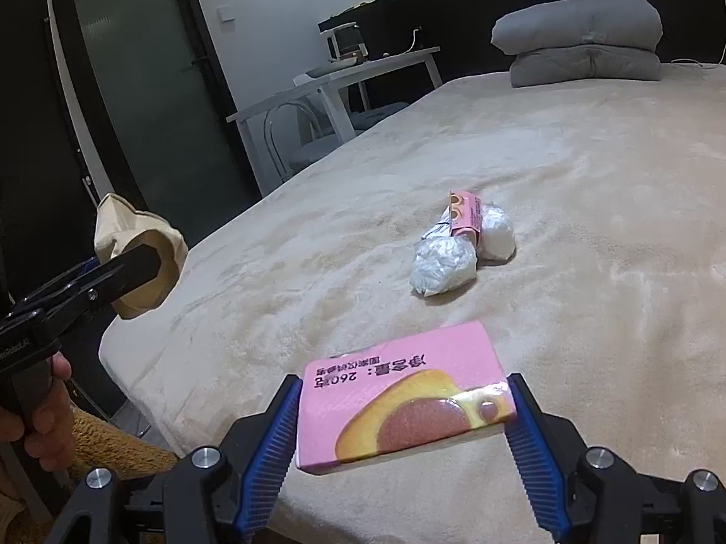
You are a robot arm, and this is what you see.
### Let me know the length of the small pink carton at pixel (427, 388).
5.8cm.

